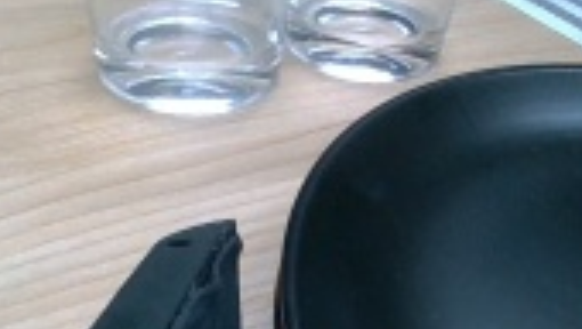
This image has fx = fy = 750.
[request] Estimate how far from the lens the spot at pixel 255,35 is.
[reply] 24.7 centimeters
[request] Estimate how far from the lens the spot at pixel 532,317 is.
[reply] 16.5 centimeters
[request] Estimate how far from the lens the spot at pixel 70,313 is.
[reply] 17.3 centimeters
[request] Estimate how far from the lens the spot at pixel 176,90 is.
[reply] 24.8 centimeters
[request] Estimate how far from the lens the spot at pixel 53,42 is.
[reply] 28.8 centimeters
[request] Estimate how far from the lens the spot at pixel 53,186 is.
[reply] 21.4 centimeters
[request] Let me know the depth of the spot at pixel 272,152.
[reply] 23.9 centimeters
